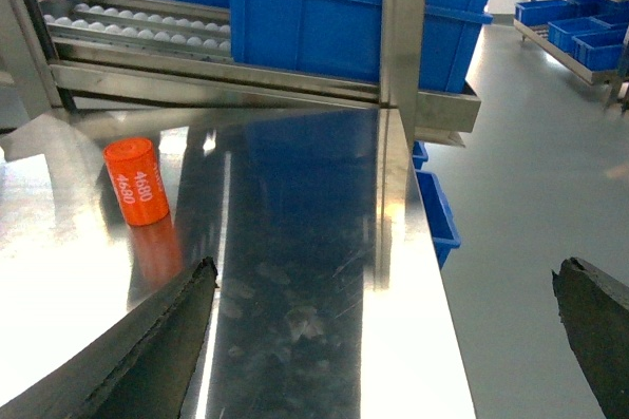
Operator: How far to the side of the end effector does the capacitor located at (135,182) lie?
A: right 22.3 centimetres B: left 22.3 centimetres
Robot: B
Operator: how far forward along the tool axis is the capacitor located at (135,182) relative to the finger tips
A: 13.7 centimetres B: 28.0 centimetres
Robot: B
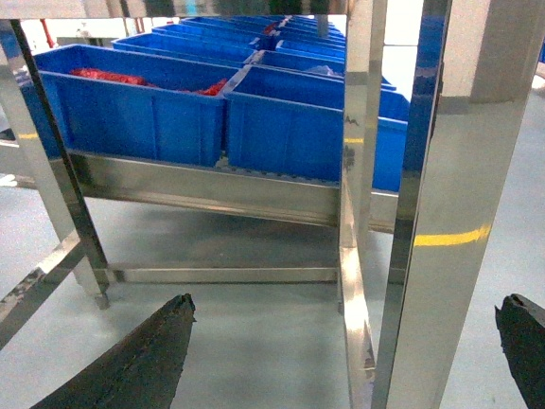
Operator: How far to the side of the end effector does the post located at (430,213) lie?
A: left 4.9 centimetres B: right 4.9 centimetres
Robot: B
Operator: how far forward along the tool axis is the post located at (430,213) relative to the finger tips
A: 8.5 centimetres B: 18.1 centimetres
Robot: A
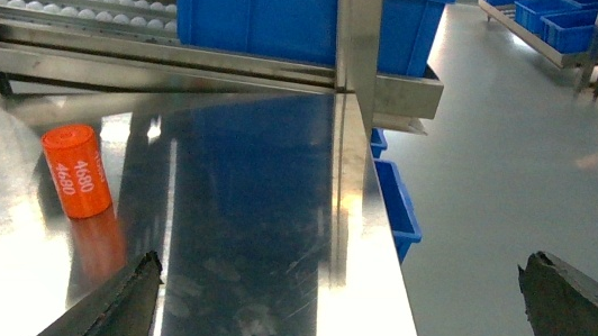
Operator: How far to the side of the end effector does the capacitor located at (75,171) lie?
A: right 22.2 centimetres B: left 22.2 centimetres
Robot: B
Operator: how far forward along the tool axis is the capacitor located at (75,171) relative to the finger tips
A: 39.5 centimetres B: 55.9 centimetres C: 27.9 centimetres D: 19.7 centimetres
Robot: C
